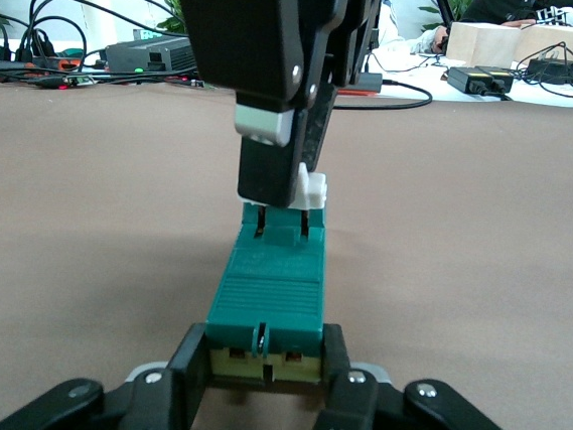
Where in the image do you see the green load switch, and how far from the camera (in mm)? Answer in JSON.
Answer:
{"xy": [270, 284], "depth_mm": 160}

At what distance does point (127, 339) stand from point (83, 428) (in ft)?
0.230

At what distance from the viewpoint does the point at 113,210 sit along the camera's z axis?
274mm

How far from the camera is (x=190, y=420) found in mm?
129

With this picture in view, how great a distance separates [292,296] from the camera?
154 mm

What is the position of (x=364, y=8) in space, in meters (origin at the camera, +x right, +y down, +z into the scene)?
(0.033, -0.087, 0.163)

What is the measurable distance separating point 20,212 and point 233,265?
0.190m

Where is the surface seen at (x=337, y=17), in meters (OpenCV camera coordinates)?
(0.017, -0.065, 0.129)

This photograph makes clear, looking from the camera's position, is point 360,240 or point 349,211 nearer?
point 360,240

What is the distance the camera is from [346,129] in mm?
447

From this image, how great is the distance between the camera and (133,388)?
0.367 ft

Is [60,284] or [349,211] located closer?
[60,284]

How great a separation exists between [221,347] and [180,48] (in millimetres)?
678

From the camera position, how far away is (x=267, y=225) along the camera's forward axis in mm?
192

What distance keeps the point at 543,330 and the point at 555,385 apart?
31mm

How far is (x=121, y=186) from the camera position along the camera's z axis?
1.008ft

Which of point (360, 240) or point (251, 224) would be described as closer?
point (251, 224)

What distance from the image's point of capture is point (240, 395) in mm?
147
